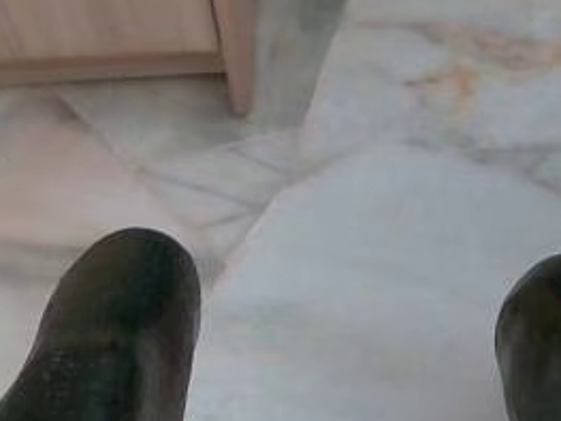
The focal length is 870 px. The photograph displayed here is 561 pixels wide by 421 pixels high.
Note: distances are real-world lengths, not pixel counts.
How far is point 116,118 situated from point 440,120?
33.5 centimetres

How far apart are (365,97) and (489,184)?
16.3 centimetres

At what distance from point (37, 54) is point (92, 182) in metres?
0.133

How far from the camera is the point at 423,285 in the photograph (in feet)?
2.502

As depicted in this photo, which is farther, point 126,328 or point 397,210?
point 397,210

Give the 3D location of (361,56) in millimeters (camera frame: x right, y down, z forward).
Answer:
(86, -163, 935)

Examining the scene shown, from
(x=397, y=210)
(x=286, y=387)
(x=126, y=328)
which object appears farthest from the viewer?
(x=397, y=210)

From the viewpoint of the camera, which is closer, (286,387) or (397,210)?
(286,387)

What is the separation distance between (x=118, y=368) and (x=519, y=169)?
0.797m

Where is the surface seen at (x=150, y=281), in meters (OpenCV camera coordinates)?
(-0.014, 0.008, 0.094)

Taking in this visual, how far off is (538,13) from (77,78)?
0.501 metres

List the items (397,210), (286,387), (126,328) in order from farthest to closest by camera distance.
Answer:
(397,210) > (286,387) > (126,328)

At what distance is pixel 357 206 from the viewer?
0.820m

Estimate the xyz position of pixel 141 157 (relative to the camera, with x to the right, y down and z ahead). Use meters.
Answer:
(-0.141, -0.053, 0.876)

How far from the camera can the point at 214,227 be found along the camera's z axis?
0.818 meters

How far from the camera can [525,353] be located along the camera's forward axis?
9.7 centimetres

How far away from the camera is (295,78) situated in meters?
0.924

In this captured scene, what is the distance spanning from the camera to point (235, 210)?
0.828 metres

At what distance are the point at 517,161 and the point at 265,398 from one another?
33.8 cm

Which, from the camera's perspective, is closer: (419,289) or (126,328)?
(126,328)

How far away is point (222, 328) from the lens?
0.755 metres

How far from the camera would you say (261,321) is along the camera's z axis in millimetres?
755

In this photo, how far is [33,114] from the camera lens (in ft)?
3.033
